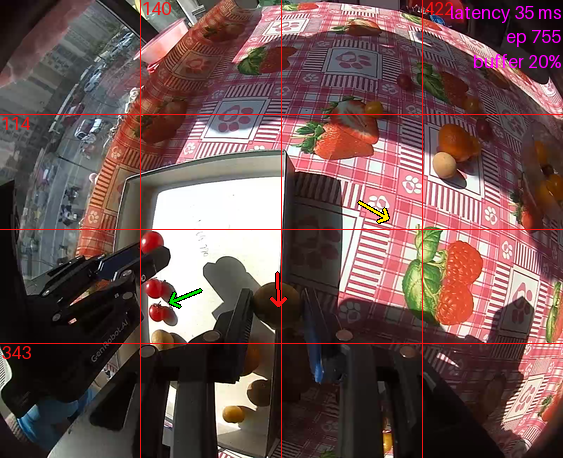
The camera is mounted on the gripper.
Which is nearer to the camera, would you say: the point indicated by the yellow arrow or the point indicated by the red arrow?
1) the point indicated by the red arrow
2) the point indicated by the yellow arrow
1) the point indicated by the red arrow
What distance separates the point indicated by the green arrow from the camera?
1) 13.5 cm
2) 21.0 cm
2) 21.0 cm
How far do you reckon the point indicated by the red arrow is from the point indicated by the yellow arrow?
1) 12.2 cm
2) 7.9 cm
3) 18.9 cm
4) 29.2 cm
1) 12.2 cm
